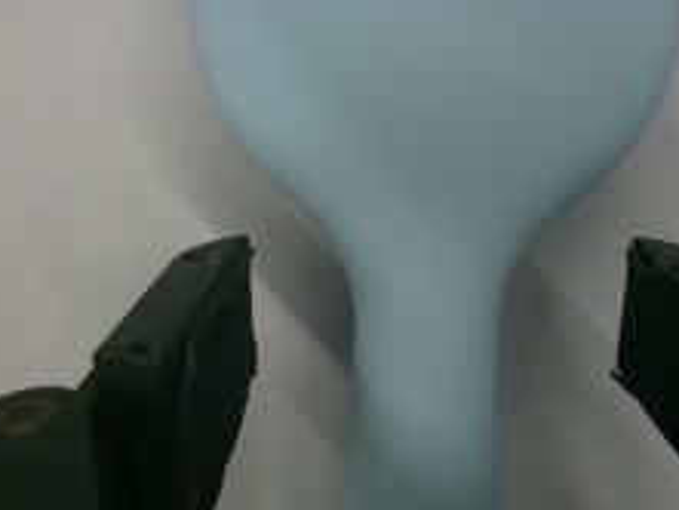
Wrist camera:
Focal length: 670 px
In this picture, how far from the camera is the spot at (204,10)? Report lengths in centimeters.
I'd estimate 9.2 cm.
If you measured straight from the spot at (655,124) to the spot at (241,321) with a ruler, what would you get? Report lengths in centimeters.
approx 8.3 cm
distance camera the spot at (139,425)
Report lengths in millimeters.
About 65 mm.
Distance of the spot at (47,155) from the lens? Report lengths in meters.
Estimated at 0.128 m.
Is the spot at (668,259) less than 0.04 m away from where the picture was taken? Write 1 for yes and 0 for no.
0
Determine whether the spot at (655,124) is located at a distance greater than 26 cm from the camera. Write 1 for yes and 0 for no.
0
